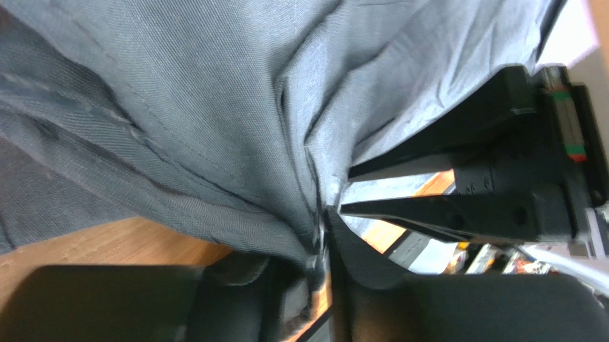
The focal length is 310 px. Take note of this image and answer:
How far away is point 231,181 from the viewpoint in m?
0.13

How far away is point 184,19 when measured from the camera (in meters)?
0.09

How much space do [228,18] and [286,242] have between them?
0.260 ft

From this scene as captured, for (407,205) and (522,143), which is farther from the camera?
(407,205)

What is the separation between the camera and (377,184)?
0.813 ft

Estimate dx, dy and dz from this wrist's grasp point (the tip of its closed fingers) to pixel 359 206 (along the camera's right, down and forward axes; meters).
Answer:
(0.033, 0.002, 0.047)

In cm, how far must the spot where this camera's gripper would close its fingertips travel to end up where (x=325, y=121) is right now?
4.5

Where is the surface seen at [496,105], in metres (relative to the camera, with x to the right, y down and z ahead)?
(0.082, -0.030, 0.134)

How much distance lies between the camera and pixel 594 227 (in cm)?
11.7

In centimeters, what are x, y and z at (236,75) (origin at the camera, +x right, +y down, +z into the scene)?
(-2.6, -3.5, 11.0)

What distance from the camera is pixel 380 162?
185 millimetres

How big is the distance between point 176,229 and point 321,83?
0.09 metres

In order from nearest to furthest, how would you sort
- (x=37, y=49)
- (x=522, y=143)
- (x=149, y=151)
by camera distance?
(x=37, y=49)
(x=149, y=151)
(x=522, y=143)

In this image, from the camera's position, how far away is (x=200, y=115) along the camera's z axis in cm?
11.1

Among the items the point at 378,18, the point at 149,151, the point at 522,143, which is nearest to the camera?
the point at 149,151

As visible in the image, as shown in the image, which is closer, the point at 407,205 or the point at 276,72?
the point at 276,72

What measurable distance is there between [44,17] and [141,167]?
50 mm

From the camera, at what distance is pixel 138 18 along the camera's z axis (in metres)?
0.09

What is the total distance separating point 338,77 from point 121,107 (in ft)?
0.32

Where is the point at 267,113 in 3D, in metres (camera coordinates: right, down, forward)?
(-0.017, -0.025, 0.125)

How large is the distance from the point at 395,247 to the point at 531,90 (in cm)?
35.3

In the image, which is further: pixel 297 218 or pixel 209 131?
pixel 297 218

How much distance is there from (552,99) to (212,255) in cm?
17.0

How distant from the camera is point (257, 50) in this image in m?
0.11

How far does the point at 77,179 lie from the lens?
98mm

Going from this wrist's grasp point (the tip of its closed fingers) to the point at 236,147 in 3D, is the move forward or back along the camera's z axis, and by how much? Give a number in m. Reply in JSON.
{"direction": "back", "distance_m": 0.022}

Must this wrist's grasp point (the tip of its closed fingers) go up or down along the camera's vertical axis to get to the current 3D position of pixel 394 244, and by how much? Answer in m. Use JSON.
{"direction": "down", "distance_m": 0.082}
